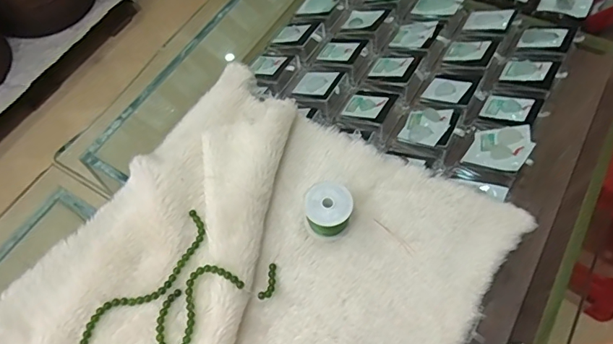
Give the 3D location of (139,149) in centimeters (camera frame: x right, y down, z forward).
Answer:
(-25.8, -3.4, 72.0)

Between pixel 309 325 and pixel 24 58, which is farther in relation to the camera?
pixel 24 58

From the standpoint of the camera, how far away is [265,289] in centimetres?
47.0

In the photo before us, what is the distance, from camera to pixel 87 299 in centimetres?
46.1

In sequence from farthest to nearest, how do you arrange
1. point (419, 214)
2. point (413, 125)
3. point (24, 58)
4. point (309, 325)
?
1. point (24, 58)
2. point (413, 125)
3. point (419, 214)
4. point (309, 325)

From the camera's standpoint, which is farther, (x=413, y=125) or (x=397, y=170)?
(x=413, y=125)

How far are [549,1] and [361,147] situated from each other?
0.48 m

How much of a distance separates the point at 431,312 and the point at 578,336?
112.9 cm

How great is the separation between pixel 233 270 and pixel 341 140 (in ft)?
0.66

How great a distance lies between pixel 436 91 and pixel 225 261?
41.6 cm

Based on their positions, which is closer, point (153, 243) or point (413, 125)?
point (153, 243)

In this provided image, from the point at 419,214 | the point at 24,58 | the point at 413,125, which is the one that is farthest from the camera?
the point at 24,58

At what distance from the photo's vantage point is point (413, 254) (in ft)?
1.60

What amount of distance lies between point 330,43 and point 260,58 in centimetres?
11.9

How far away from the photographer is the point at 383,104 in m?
0.67

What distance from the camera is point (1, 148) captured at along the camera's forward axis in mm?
1588

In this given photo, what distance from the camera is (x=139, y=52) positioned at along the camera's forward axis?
182.7 centimetres

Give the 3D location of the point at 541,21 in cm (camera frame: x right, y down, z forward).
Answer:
(39.2, -25.1, 77.8)

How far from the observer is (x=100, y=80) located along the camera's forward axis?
1.77 meters

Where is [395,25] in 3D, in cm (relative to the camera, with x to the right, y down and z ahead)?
(15.4, -25.2, 80.4)

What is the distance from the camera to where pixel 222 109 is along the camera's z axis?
562 mm

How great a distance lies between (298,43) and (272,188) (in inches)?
13.21

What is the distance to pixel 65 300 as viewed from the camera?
46.6 centimetres
